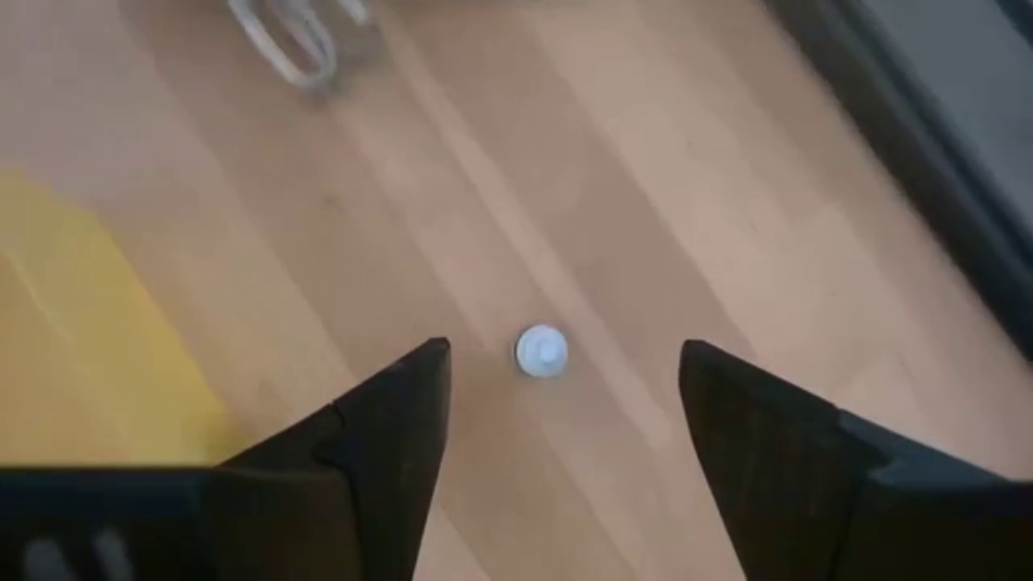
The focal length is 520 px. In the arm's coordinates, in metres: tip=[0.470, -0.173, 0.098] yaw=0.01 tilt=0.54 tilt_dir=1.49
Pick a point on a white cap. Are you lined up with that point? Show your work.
White cap: at (543, 341)
Going straight down, the gripper lands at: (528, 382)
Error right in the picture ~ 0.005 m
Error up in the picture ~ 0.015 m
Picture right, in the arm's axes = (cos(yaw), sin(yaw)) = (cos(0.01), sin(0.01)) = (1.000, 0.010)
Picture up, in the arm's axes = (-sin(yaw), cos(yaw)) = (-0.010, 1.000)
Move = error right * picture right + error up * picture up = 0.005 * (1.000, 0.010) + 0.015 * (-0.010, 1.000) = (0.005, 0.015) m
Target = tip + move = (0.470, -0.173) + (0.005, 0.015) = (0.475, -0.158) m
Length of the move = sqrt(0.005**2 + 0.015**2) = 0.016 m
Lined up (within 0.02 m)? 0.016 < 0.02, so yes
